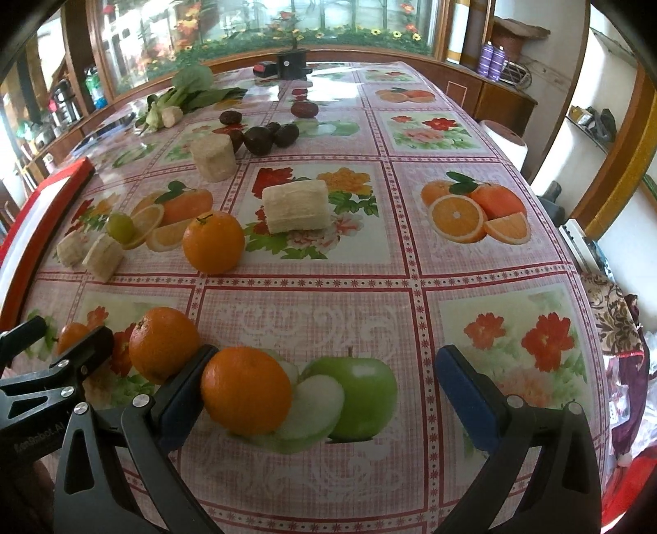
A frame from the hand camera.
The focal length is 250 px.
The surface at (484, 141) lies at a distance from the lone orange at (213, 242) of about 276 mm.
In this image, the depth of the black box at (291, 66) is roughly 340 mm.
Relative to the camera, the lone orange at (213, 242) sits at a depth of 119 mm.
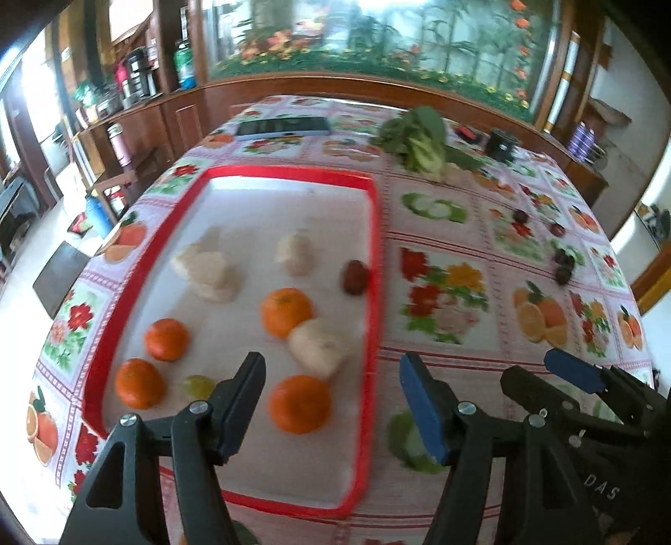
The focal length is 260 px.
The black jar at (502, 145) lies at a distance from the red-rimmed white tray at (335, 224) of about 425 mm.
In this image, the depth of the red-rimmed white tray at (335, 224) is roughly 251 mm.
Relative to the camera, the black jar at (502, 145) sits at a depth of 375 mm.
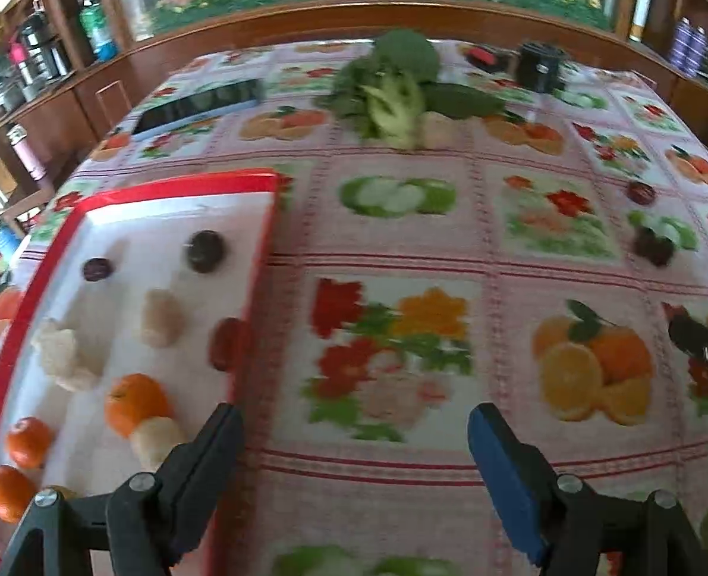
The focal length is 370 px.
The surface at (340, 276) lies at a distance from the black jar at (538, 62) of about 386 mm.
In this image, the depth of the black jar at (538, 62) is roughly 349 mm.
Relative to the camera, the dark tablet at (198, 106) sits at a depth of 374 mm.
